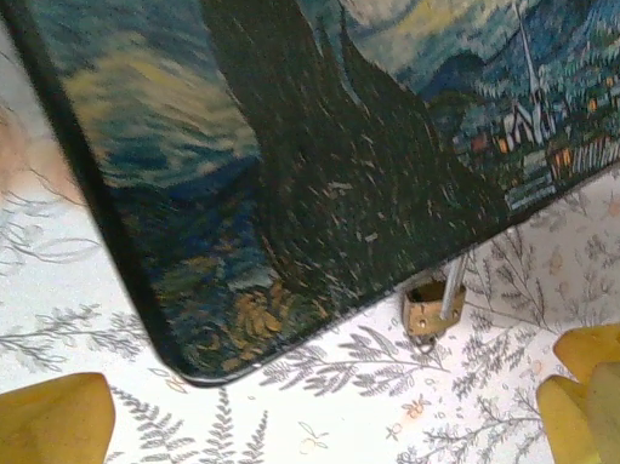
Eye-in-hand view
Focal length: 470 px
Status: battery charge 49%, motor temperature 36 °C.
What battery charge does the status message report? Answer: 49%
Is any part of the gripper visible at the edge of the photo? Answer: Yes, it is.
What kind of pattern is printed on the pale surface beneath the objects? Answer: The surface bears a printed pattern of leafy sprigs and other plant drawings.
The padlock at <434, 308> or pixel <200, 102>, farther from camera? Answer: The padlock at <434, 308>.
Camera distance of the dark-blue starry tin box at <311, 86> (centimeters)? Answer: 12.1 cm.
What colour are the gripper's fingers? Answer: The gripper's fingers are yellow.
